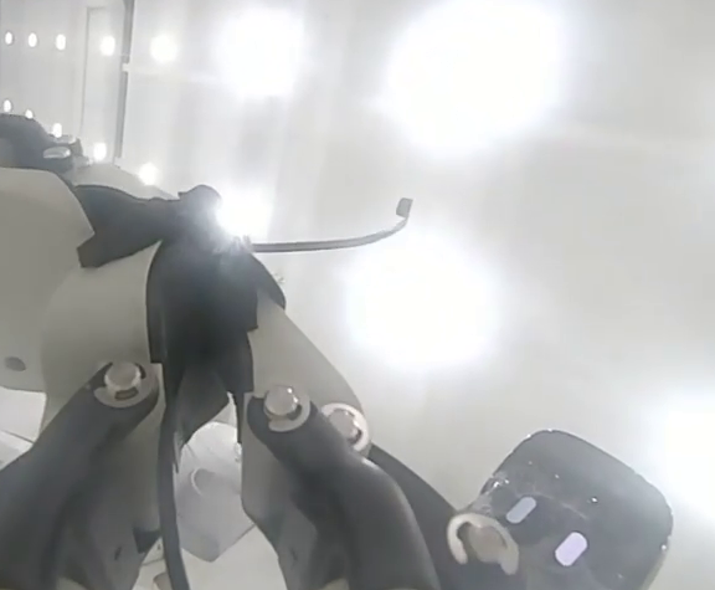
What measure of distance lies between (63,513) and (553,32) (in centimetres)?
399.5

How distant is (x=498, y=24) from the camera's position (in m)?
3.762

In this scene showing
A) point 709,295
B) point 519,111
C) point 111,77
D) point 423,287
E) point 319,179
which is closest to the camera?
point 709,295

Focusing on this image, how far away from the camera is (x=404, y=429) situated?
452.1cm

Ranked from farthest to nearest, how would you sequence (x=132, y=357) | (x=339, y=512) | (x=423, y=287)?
(x=423, y=287), (x=132, y=357), (x=339, y=512)

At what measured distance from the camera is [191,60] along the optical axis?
5.346 m

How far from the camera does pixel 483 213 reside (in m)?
3.926

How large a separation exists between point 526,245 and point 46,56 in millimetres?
5932

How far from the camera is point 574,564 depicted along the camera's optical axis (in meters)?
0.602

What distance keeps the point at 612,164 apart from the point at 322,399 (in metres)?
3.651

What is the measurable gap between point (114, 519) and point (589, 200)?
371.1 cm

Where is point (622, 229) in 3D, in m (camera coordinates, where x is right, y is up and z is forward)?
(1.334, 0.376, 3.446)

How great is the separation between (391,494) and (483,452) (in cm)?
424.1

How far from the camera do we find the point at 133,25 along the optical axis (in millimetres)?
5619

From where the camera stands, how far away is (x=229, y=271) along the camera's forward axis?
120mm

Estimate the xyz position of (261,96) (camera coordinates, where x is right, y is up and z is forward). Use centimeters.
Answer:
(-98.0, 194.9, 522.4)

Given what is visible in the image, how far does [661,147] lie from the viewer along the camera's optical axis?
3281 millimetres

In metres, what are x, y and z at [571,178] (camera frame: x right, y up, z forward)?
(1.139, 0.689, 3.567)

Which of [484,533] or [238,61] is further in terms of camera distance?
[238,61]

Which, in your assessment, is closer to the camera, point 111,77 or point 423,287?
point 423,287

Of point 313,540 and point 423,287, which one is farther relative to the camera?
point 423,287

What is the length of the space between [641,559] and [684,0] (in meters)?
3.340

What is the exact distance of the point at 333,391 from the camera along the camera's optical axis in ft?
0.344
